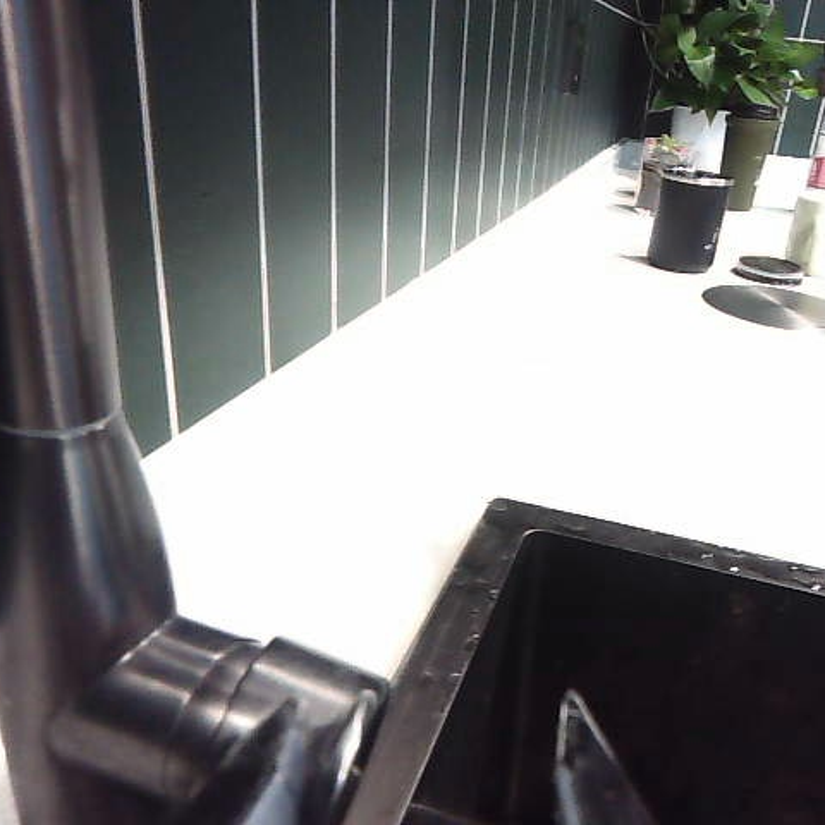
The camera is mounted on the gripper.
**Question:** Which direction, left or right in the image, do you nudge the faucet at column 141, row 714 to move it nearer the leafy green plant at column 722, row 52?
1. left 2. right
**Answer:** 2

**Question:** Turn the picture a full 360 degrees. Is the faucet now to the right or left of the leafy green plant?
1. right 2. left
**Answer:** 2

**Question:** If the hand sits mid-frame, which side of it, left or right, has less room to spare because of the small dark cylindrical container at column 691, row 196?
1. left 2. right
**Answer:** 2

**Question:** If you index the photo as a matrix with rows counted from the top, does the leafy green plant sit in an earlier row than the faucet?
1. no 2. yes
**Answer:** 2

**Question:** If the camera's view of one object were obstructed by the other after lining them up, which would be getting obstructed, the faucet or the leafy green plant?
1. the leafy green plant 2. the faucet
**Answer:** 1

